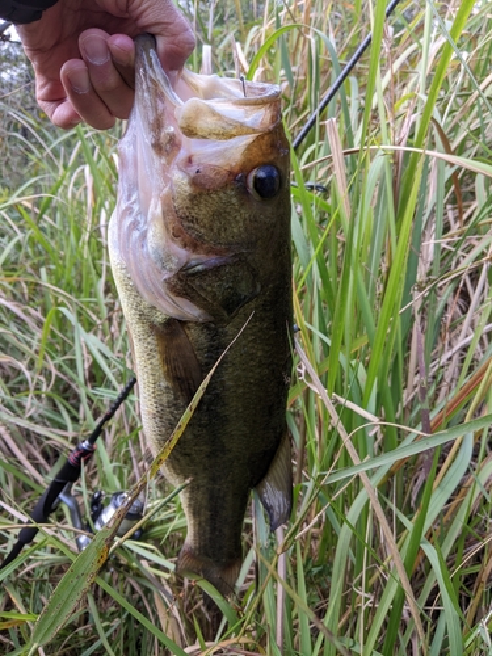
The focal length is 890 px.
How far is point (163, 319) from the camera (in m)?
0.72
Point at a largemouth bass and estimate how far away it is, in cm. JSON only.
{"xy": [207, 295], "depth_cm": 71.0}
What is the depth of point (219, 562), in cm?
81.2
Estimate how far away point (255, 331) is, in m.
0.72
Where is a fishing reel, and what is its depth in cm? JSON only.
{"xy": [102, 513], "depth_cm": 85.6}
